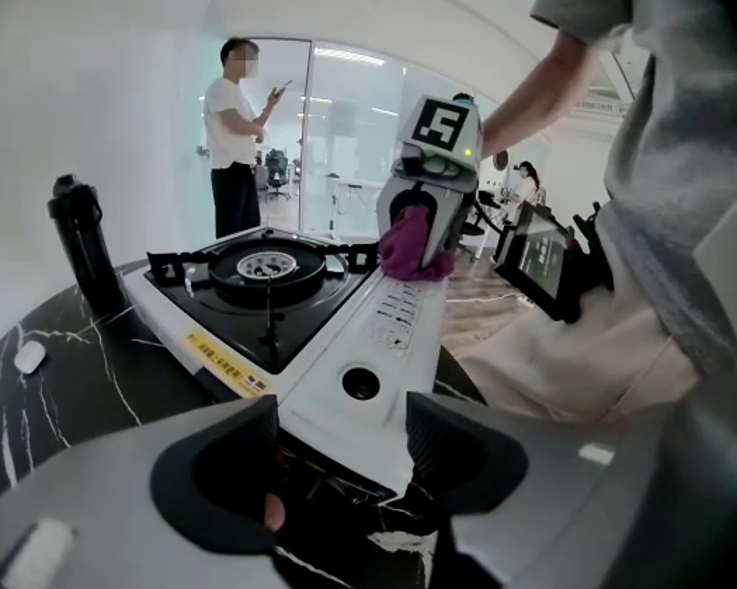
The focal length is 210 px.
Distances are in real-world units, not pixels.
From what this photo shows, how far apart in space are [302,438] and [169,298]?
172 mm

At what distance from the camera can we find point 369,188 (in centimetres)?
276.9

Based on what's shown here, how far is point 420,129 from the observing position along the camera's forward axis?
0.195m

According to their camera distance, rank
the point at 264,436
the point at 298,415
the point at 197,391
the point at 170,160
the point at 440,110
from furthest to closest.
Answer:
the point at 170,160, the point at 440,110, the point at 197,391, the point at 298,415, the point at 264,436

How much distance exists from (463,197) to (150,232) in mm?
1592

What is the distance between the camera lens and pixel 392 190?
0.249 metres

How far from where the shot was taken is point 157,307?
0.131m

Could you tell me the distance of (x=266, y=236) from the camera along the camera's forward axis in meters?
0.271

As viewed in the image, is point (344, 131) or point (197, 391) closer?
point (197, 391)

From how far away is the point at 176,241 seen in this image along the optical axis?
1.147 metres

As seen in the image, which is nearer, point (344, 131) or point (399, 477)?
point (399, 477)

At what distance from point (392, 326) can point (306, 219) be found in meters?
2.946

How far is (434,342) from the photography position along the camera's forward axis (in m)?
0.166

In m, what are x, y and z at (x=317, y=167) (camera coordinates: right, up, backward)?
(-0.631, 1.673, -2.467)

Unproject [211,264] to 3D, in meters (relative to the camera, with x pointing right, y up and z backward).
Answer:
(-0.167, 0.033, -0.189)

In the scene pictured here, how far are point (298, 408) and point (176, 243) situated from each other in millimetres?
1753

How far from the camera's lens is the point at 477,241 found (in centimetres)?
334.0

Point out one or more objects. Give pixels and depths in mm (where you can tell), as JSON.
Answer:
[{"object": "person", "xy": [233, 129]}, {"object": "cloth", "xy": [409, 246], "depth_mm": 216}]
